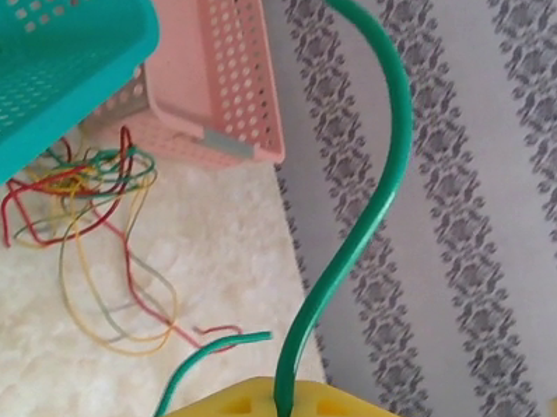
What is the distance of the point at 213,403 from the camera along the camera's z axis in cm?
8.1

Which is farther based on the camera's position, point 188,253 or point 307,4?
point 307,4

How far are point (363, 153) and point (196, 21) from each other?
285 mm

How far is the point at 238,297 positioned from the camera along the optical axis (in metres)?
0.60

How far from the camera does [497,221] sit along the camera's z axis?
0.69 m

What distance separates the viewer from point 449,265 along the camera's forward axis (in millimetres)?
723

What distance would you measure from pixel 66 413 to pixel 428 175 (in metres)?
0.53

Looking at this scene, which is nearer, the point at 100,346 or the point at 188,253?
the point at 100,346

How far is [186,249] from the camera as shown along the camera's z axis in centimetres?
53.9

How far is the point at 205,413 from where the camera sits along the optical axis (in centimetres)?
7.8

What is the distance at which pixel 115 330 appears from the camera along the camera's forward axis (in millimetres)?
436

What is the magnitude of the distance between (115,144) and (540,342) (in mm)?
554

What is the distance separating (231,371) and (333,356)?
0.28 m

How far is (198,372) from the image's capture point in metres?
0.51

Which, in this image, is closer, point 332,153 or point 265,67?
point 265,67

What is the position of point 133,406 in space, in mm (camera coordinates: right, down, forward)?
(-114, 156, 434)

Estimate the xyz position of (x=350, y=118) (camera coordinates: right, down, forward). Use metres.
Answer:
(0.101, -0.126, 0.772)

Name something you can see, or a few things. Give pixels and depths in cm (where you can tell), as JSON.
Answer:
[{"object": "striped wall", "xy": [512, 147], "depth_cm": 67.8}, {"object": "pink basket", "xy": [234, 51], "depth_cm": 62.8}, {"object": "green cable", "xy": [400, 112]}]
